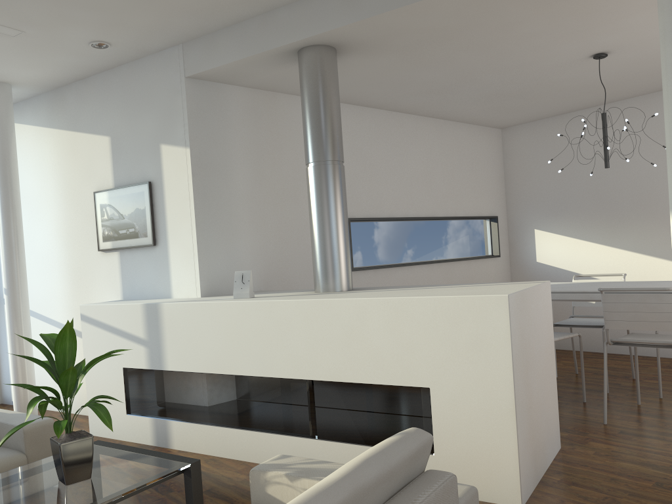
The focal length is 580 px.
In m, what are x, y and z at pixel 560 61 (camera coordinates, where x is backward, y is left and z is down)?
(-3.78, -1.46, -1.34)

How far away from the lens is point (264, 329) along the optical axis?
2.94 m

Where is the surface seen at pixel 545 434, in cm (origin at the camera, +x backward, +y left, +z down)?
(-266, -95, 77)

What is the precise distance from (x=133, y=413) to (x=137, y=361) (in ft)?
1.12

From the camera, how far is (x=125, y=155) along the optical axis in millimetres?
3889

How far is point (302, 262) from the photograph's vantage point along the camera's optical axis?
4126mm

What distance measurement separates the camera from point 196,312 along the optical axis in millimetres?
3184

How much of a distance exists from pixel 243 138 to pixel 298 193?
0.56 meters

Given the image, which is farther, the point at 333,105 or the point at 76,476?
the point at 333,105

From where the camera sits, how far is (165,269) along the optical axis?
374 centimetres

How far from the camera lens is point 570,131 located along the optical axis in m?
5.34

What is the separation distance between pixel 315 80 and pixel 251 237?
1.16 meters

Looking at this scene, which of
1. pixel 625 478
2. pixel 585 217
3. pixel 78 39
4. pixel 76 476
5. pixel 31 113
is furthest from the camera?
pixel 585 217

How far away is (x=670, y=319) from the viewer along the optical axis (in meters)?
3.01

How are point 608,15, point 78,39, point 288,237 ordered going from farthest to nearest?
point 288,237 → point 78,39 → point 608,15

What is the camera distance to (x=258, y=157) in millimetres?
3910

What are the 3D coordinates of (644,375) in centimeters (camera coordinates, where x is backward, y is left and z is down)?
(-429, -228, 80)

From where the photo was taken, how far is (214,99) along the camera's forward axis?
3.70 meters

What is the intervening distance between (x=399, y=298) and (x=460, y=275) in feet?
9.66

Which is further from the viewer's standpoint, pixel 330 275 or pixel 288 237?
pixel 288 237

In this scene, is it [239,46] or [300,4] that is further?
[239,46]

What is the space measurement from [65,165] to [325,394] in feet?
9.11

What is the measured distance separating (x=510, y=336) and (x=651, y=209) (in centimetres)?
333
